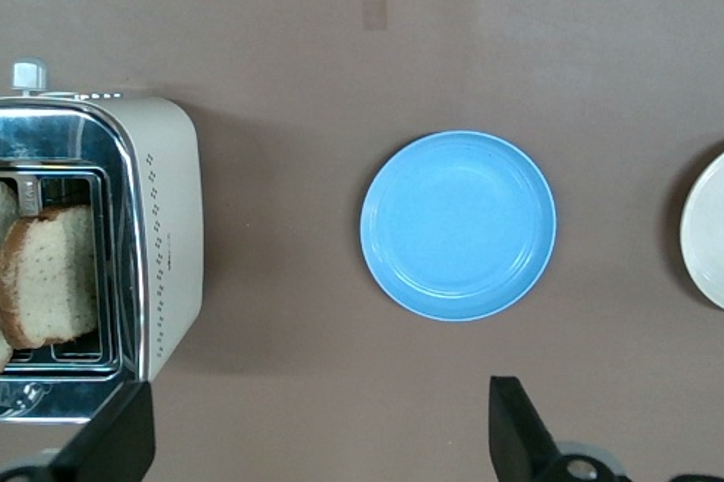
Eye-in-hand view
Along the gripper's pointing direction, would the toaster seen at (110, 153) lie beyond a 16cm advance? Yes
Camera view: the plate seen at (459, 208) left or right of the gripper? Reply in plain English. I'd say right.
Along the gripper's pointing direction, how far is the fingertip plane from the plate seen at (459, 208)? Reply in plain English. About 42.4cm along the axis.
Does the toaster seen at (110, 153) appear on the left or right relative to the tool tip? Reply in plain English. left
Looking at the wrist camera feed, what's the up/down separation between the toaster seen at (110, 153) and the gripper's pointing line? Reply in plain English. Looks like 5.7cm up.
